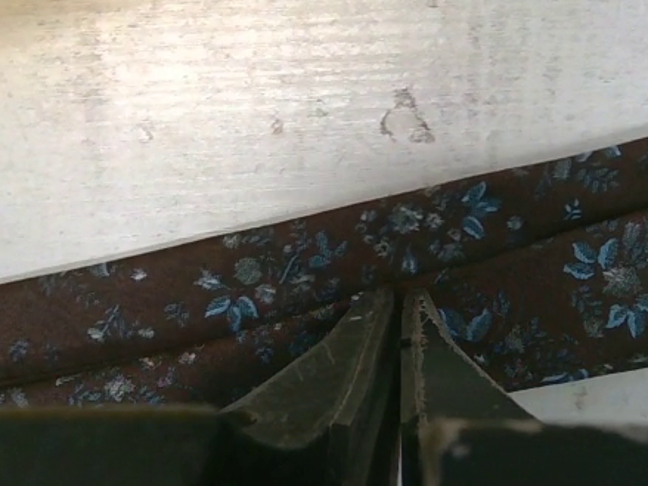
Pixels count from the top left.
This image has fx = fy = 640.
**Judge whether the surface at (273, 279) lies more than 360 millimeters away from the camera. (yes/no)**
No

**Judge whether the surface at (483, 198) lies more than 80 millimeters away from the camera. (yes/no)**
Yes

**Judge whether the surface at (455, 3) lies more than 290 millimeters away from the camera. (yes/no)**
No

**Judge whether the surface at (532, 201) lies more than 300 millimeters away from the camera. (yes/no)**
No

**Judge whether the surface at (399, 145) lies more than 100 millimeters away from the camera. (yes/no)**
Yes

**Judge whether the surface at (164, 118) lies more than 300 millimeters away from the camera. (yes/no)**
No

